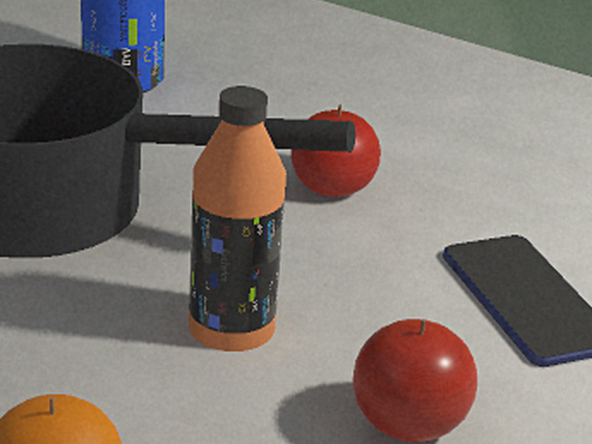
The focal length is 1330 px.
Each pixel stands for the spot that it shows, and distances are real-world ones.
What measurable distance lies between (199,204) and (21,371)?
15.9cm

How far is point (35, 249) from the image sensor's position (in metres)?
0.972

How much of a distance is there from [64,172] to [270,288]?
178mm

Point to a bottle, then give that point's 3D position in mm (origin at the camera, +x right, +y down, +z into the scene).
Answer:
(237,228), at (-37, 4, 845)

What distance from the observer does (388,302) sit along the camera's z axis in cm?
95.8

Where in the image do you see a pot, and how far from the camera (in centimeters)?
(55, 177), 94.5 centimeters

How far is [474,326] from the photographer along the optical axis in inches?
36.97

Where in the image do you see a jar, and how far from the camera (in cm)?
(126, 7), 116.1 cm

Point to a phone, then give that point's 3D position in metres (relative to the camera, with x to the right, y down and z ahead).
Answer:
[531,300], at (0.170, 0.057, 0.957)

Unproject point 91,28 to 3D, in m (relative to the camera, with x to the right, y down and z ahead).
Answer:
(-0.180, -0.171, 1.180)

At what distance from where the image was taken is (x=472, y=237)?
3.419 ft

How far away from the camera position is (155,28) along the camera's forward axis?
1.188 m

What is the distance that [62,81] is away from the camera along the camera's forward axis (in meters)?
1.080

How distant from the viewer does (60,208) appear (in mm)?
960

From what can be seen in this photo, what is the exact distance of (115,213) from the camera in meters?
0.999

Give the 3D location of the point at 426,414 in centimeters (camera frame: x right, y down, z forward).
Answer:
(7.8, 11.4, 78.9)
